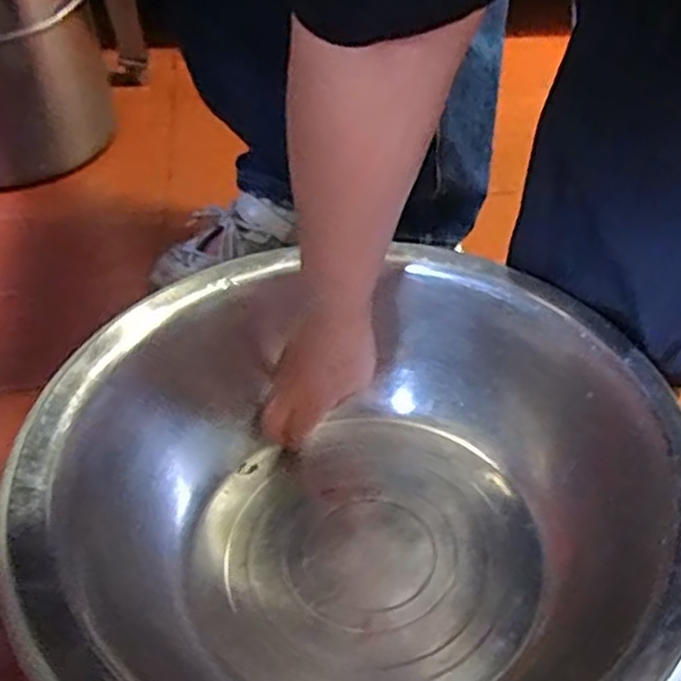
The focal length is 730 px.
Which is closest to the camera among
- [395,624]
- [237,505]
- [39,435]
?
[39,435]

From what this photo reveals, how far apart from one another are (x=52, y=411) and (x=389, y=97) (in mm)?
285

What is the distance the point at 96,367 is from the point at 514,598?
339 millimetres

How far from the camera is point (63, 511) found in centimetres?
45.1

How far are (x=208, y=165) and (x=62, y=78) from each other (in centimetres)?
19.4

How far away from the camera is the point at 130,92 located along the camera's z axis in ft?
3.744

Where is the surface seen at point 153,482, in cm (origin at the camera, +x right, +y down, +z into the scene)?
(-13.4, 10.6, 53.2)

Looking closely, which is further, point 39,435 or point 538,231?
point 538,231

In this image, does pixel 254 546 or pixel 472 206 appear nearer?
pixel 254 546

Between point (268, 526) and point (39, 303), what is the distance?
1.417ft

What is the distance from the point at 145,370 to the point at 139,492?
0.292 ft

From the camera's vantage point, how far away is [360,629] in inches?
19.86

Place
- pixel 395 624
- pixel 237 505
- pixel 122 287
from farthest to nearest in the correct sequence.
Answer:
pixel 122 287, pixel 237 505, pixel 395 624

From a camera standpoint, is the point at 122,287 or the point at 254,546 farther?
the point at 122,287

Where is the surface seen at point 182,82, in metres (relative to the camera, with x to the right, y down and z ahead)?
(-0.226, -0.367, 1.151)

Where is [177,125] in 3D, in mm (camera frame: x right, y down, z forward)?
(-220, -287, 1080)

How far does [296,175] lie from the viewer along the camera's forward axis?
1.395 ft

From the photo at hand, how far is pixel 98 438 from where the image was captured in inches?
19.67

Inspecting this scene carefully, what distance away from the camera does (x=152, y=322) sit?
546 millimetres

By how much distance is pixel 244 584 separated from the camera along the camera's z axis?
1.715 feet

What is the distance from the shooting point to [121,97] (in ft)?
3.712

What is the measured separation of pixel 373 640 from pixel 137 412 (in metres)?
0.236

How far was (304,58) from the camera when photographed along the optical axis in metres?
0.357
